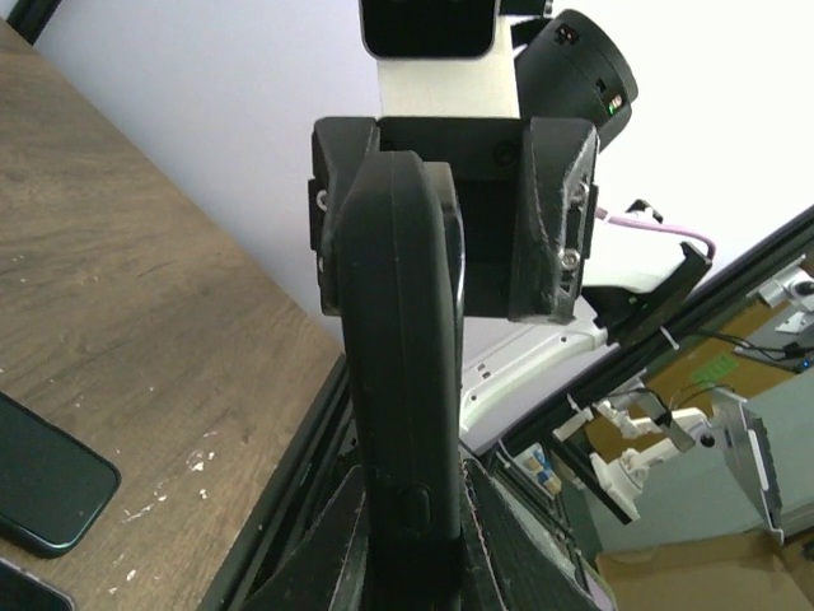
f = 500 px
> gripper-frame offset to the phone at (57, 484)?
Left 242 mm / down 177 mm / forward 183 mm
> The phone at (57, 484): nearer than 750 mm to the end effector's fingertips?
Yep
